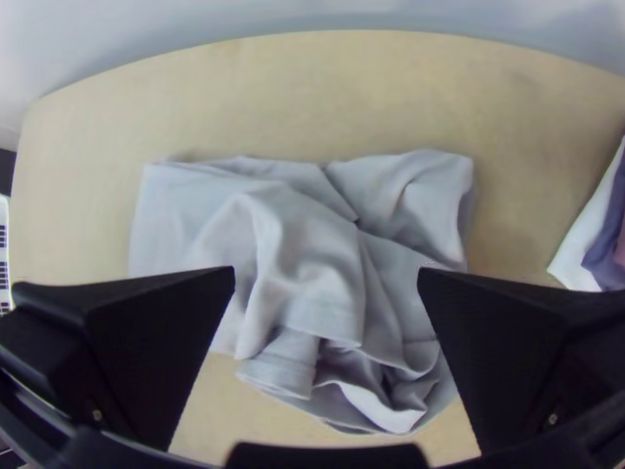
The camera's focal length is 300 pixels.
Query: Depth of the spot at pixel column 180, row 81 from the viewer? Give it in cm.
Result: Somewhere near 27.8cm.
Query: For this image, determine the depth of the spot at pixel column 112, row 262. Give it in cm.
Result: It's 30.1cm away.
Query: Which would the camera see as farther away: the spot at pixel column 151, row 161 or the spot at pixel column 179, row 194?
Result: My answer is the spot at pixel column 151, row 161.
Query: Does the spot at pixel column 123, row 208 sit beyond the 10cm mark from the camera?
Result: Yes
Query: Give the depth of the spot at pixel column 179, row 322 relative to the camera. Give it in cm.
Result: Its depth is about 6.9cm.
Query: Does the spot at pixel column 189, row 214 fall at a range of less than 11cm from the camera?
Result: No
